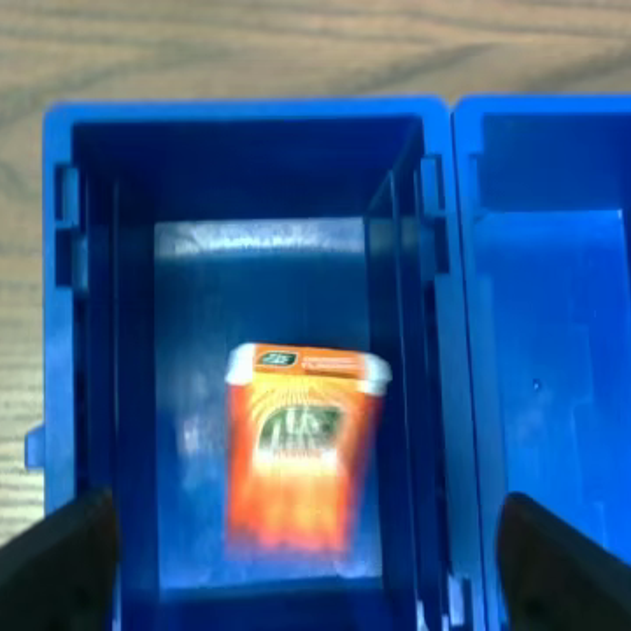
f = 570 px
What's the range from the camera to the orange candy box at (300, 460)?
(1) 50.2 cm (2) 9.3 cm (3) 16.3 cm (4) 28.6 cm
3
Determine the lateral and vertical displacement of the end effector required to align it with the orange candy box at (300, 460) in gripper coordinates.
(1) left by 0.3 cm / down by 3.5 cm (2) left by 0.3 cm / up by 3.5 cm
1
